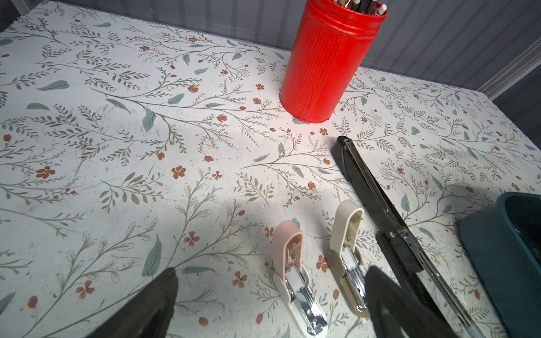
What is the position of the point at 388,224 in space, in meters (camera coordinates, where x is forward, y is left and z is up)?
(0.234, -0.145, -0.064)

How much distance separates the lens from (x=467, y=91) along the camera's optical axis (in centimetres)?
56.9

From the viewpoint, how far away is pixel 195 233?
202 mm

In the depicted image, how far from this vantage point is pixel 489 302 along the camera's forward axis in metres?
0.23

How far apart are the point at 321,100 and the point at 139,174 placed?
26.7 cm

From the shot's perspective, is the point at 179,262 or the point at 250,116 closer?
the point at 179,262

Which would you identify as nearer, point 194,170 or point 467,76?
point 194,170

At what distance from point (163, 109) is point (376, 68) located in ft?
1.89

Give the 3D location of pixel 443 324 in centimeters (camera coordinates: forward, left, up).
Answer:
(6.2, -5.7, -4.8)

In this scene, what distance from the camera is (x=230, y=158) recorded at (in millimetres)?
260

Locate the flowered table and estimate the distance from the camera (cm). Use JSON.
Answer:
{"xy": [117, 146], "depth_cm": 23.1}

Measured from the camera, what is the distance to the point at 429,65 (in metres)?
0.56

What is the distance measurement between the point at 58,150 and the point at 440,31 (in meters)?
0.79

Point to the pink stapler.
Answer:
(289, 263)

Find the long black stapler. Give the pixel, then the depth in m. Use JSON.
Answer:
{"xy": [380, 210], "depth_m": 0.241}

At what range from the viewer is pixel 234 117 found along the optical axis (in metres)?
0.30

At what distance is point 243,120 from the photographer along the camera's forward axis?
0.30 meters

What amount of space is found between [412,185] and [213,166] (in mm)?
314

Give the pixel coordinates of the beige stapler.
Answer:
(347, 234)

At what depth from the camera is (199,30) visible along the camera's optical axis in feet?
1.48

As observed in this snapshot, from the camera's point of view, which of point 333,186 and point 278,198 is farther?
point 333,186
